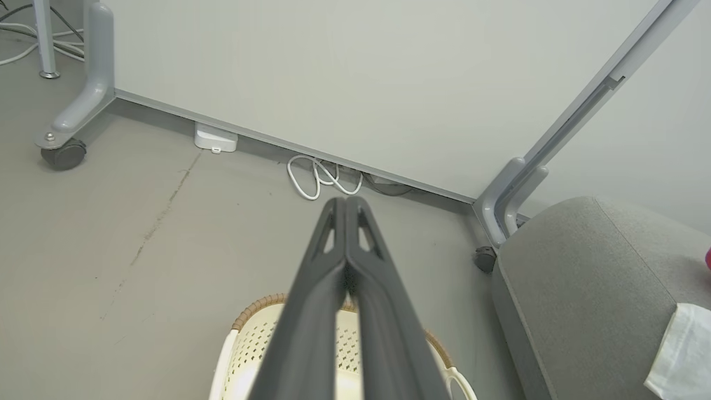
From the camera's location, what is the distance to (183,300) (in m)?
0.538

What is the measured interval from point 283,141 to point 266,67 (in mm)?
180

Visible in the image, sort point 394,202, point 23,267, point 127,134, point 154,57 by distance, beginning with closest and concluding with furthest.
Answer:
1. point 23,267
2. point 154,57
3. point 127,134
4. point 394,202

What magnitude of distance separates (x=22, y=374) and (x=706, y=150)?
1.430 meters

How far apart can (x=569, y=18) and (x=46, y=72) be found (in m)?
1.136

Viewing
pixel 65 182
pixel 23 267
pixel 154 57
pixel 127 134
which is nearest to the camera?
pixel 23 267

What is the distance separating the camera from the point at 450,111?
0.759 metres

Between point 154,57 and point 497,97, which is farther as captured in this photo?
point 497,97

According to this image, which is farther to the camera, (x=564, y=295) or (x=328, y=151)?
(x=328, y=151)

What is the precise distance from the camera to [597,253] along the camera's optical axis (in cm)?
53.1

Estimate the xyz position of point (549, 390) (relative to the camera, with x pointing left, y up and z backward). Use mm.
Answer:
(-298, -292, -525)

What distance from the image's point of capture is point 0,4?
828 mm

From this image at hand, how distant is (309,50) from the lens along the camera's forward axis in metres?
0.657

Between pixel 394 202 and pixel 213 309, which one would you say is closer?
pixel 213 309

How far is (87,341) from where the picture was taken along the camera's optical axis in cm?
45.0

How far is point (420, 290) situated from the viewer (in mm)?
744

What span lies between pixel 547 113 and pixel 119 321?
2.980 ft

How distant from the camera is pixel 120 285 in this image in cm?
51.5

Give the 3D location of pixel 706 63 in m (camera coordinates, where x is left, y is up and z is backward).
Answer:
(-0.756, 0.293, -0.681)

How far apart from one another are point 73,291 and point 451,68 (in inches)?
29.66

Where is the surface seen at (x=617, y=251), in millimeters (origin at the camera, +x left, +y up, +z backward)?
(-400, -78, -513)

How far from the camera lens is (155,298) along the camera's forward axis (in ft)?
1.720

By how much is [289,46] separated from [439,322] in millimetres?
627
